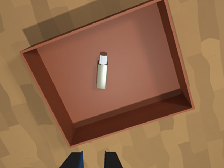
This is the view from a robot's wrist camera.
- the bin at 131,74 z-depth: 37.6 centimeters
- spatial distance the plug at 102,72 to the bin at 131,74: 5.2 centimeters
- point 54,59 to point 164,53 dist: 18.6 centimeters
